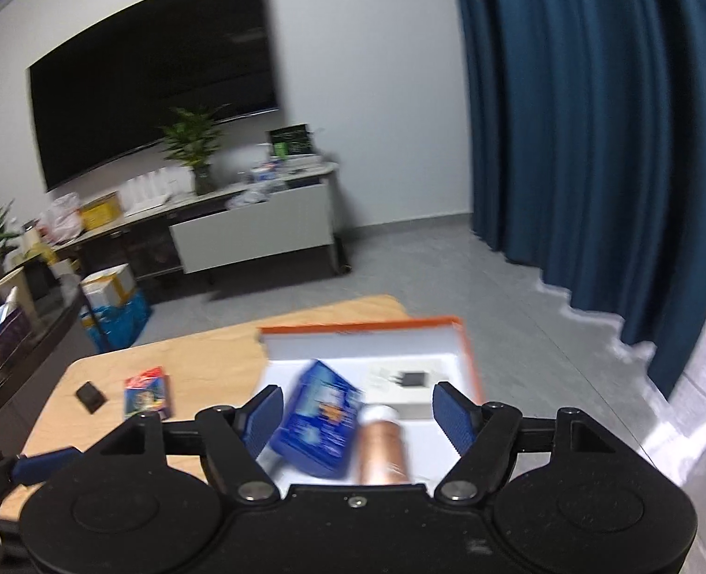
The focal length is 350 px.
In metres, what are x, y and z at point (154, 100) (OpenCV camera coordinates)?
(-0.918, -0.881, 1.256)

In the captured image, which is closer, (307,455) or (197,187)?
(307,455)

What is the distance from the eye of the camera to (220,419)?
0.09 meters

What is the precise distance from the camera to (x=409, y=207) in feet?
5.77

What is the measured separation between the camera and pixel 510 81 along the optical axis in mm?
1052

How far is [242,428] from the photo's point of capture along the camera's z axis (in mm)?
89

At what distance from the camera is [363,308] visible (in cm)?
49.8

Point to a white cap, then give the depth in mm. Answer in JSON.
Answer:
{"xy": [381, 414], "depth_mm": 278}

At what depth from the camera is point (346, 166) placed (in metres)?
1.62

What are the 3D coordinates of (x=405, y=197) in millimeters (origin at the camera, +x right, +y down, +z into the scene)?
(266, -459, 1731)

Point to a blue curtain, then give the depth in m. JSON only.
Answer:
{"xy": [584, 120], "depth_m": 0.817}

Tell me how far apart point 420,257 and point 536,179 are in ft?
2.05

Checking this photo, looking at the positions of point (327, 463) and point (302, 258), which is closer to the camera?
point (327, 463)

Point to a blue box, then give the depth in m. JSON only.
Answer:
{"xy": [316, 430], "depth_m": 0.253}

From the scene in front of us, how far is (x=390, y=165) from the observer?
1639mm

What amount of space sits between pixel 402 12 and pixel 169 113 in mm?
1175

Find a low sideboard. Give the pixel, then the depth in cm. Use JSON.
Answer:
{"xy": [253, 232], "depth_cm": 124.3}

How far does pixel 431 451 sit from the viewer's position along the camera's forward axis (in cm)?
27.0

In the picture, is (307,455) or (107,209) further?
(107,209)

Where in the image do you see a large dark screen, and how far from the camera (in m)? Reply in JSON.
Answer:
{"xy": [160, 78], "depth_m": 1.214}

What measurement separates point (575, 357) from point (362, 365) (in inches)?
31.07

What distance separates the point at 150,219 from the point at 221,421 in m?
1.44

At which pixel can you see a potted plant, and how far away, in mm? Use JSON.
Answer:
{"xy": [195, 143], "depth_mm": 1243}
